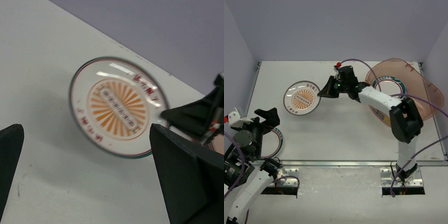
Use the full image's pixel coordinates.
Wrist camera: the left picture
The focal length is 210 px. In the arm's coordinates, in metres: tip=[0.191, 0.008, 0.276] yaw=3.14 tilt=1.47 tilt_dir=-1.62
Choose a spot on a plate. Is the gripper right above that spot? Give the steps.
Plate: pixel (117, 107)
Where the gripper would land: (14, 194)
Error right in the picture ≈ 0.128 m
Error up in the picture ≈ 0.134 m
Picture right, in the arm's axes = (cos(yaw), sin(yaw)) = (cos(3.14), sin(3.14)) = (-1.000, 0.002)
Picture up, in the arm's axes = (-sin(yaw), cos(yaw)) = (-0.002, -1.000)
Move = error right * picture right + error up * picture up = 0.128 * (-1.000, 0.002) + 0.134 * (-0.002, -1.000) = (-0.128, -0.134) m
Target = tip + move = (0.191, 0.008) + (-0.128, -0.134) = (0.063, -0.126) m
Length of the move = sqrt((-0.128)^2 + (-0.134)^2) = 0.185 m
Lined up (within 0.02 m)? 0.185 >= 0.02, so no
